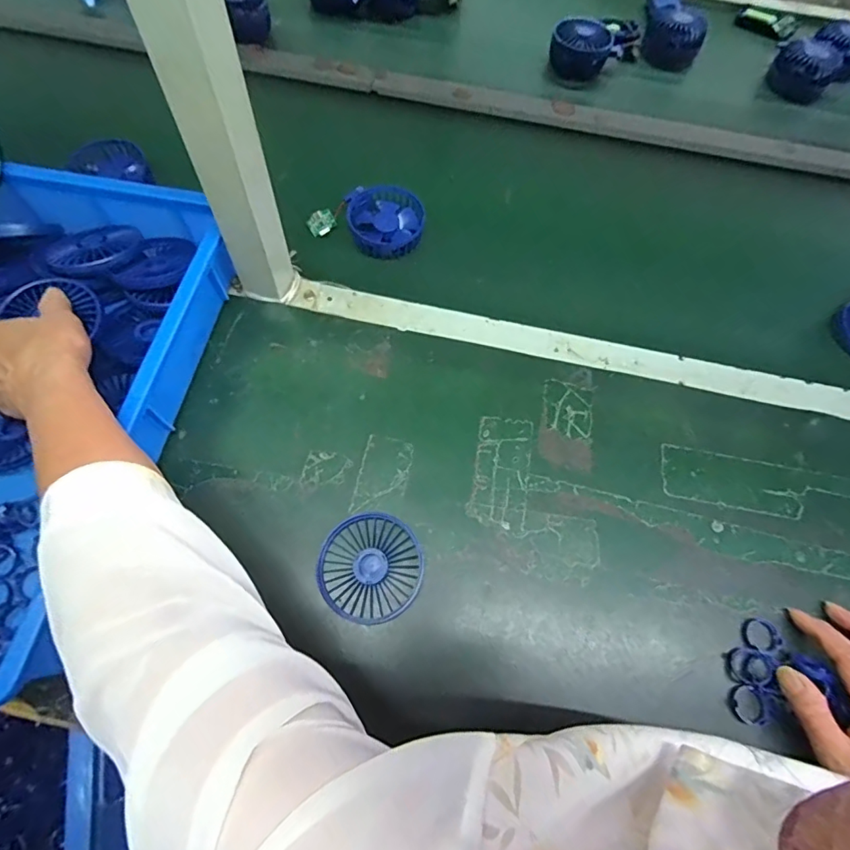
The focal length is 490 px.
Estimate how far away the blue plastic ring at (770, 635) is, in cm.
40.8
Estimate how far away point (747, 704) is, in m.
0.387
